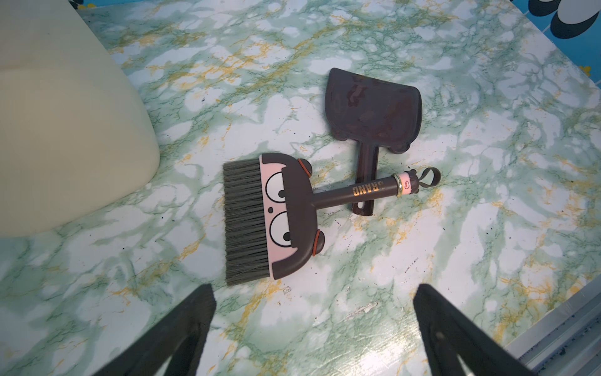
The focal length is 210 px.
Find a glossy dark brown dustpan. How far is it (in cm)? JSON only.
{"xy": [372, 108], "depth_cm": 35.6}
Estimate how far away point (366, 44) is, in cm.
42.3
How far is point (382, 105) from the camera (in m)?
0.362
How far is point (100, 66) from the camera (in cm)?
19.9
